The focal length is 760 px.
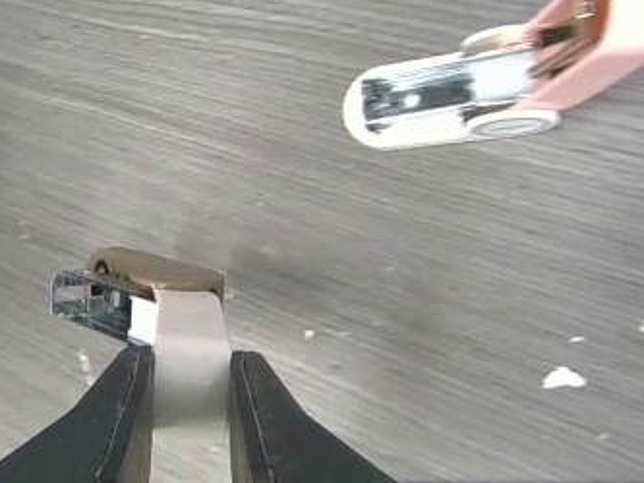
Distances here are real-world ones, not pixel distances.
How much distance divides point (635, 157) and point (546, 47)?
0.151 feet

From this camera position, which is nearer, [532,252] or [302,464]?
[302,464]

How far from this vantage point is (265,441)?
0.311 ft

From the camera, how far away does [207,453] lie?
11.06 inches

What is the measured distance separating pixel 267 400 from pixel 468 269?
0.500 feet

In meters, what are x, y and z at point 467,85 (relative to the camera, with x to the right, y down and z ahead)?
(0.043, -0.047, 0.243)

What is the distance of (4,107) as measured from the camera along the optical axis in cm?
33.0

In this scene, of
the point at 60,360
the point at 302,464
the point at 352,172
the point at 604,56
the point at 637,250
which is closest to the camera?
the point at 302,464

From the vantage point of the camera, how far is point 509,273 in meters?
0.25

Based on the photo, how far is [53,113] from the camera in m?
0.32

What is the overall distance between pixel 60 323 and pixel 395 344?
5.65 inches

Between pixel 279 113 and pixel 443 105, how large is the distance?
6.3cm

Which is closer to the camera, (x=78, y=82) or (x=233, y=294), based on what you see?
(x=233, y=294)

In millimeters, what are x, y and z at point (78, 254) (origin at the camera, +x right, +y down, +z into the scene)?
(-102, 5, 309)

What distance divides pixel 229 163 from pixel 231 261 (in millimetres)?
37

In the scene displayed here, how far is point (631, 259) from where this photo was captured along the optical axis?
0.778 ft

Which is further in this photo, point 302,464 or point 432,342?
point 432,342

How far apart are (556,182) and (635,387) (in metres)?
0.07

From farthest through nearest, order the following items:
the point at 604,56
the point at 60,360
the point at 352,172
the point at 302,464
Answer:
1. the point at 60,360
2. the point at 352,172
3. the point at 604,56
4. the point at 302,464

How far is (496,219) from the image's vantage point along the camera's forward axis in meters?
0.25

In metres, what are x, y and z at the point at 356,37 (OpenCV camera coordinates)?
(0.011, -0.071, 0.273)

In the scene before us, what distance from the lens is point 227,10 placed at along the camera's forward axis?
0.959 ft

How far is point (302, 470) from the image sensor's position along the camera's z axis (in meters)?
0.09
